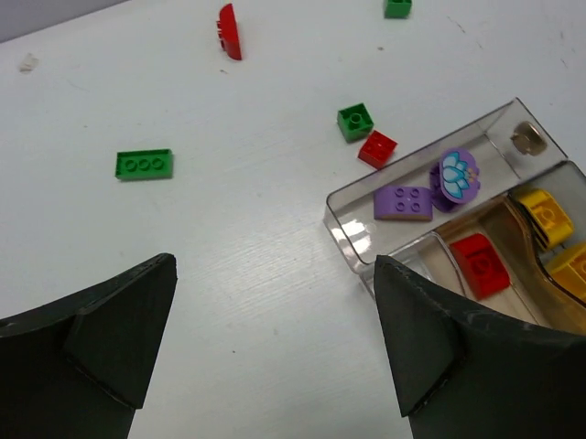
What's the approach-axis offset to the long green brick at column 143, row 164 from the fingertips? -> 23.9 cm
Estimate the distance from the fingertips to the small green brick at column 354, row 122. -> 31.7 cm
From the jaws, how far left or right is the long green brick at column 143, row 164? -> 16.5 cm to the left
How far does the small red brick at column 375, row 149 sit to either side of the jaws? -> 10.4 cm to the right
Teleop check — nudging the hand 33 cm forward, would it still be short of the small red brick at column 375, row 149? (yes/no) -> No
